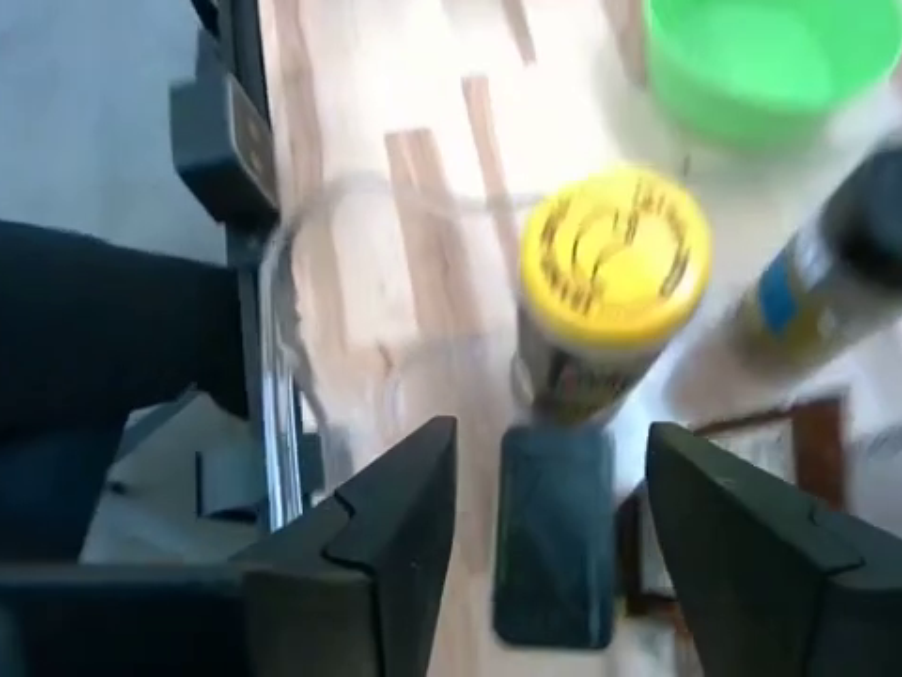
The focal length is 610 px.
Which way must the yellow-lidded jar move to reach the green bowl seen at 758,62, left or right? right
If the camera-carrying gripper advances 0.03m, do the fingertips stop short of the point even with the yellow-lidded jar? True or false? true
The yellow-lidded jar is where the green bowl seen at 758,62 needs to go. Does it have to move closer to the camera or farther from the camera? closer
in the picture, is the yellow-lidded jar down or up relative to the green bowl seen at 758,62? down
